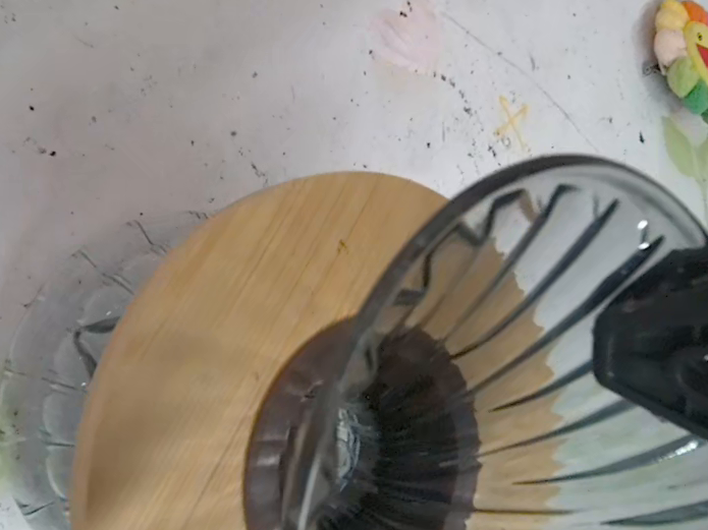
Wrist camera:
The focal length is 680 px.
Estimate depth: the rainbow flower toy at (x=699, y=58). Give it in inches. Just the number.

14.6

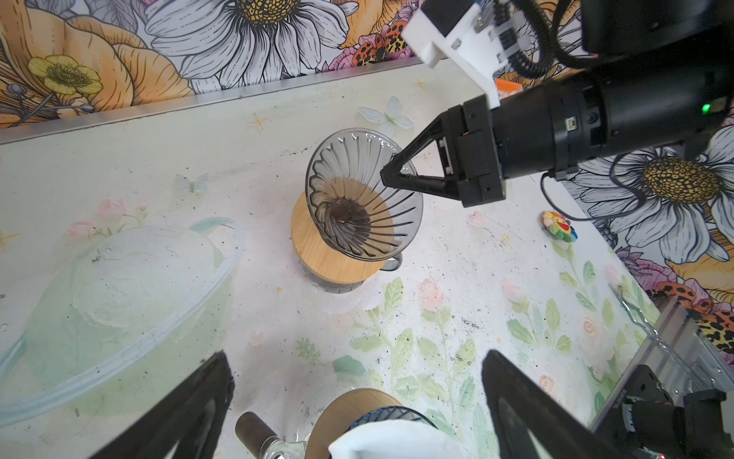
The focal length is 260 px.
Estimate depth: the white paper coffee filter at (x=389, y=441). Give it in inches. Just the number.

5.9

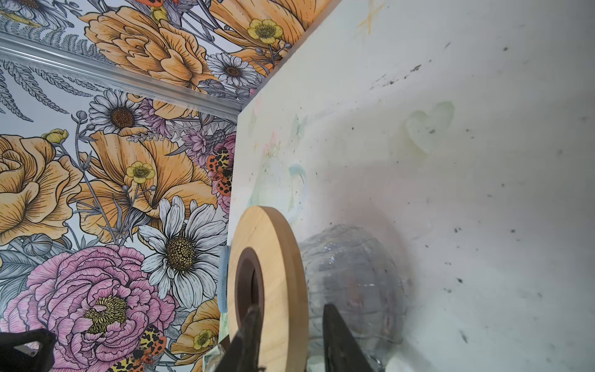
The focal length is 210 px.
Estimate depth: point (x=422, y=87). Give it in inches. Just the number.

6.3

